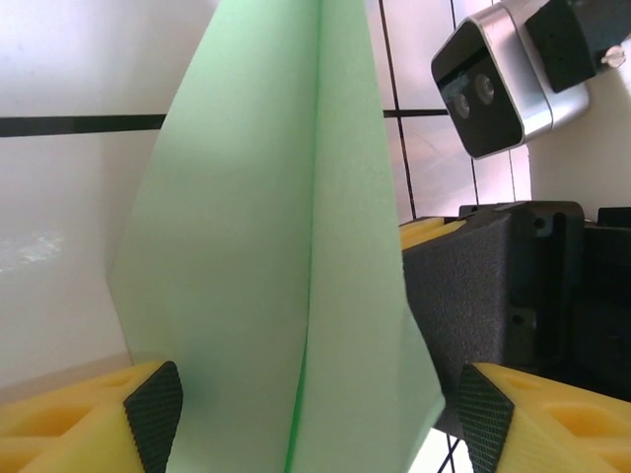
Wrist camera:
Question: Between pixel (384, 232) and pixel (375, 273), how far is it? Measure in mm.
Answer: 10 mm.

Question: Say which is more distant from the camera: pixel (500, 37) or pixel (21, 109).
a. pixel (21, 109)
b. pixel (500, 37)
Answer: b.

Question: how far away is pixel (608, 135) from the camera in this shot
a. 411 mm
b. 262 mm
c. 107 mm
d. 167 mm
Answer: c.

Question: How far does pixel (405, 444) lie from the point of view of this shot?
a. 57 mm
b. 92 mm
Answer: b.

Question: Say the depth of pixel (375, 273).
a. 88 mm
b. 149 mm
Answer: a.

Question: How far does the camera sit from pixel (523, 446)?
a. 7 mm
b. 66 mm
c. 32 mm
d. 15 mm
Answer: b.

Question: At what distance from the camera does pixel (384, 232) appear?
a. 405 mm
b. 186 mm
c. 85 mm
Answer: c.

